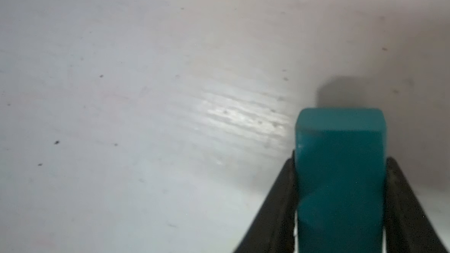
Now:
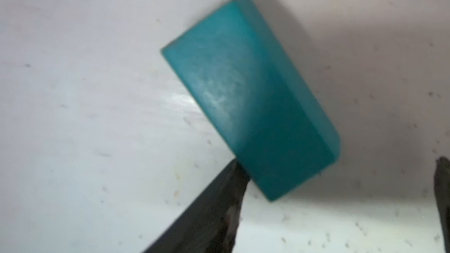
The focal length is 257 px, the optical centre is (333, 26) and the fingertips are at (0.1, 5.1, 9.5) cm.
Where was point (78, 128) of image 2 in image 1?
[153, 201]
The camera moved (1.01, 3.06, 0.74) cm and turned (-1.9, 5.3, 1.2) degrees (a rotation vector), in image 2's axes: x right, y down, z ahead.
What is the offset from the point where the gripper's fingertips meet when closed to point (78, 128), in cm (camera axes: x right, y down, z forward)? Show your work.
Match in image 1: (153, 201)
Lens distortion: small
Corrected for the turn = (153, 201) rotated by (1.9, -5.3, -1.2) degrees = (124, 205)
Parallax in y = 205 - 128 = 77 px
Pixels from centre = 205 - 26 = 179 px
Depth = (focal length * move down - pixels from centre * move ahead) / parallax = (257 * 3.06 - 179 * 0.74) / 77 = (786.42 - 132.46) / 77 = 653.96 / 77 = 8.5 cm
Right of the camera ~ -8.5 cm
Down from the camera ~ 3.2 cm
Offset = (right, down, depth) - fingertips = (-8.5, 3.2, 8.5) - (0.1, 5.1, 9.5) = (-8.6, -1.9, -1.0) cm
Is that point where the fingertips would close? no
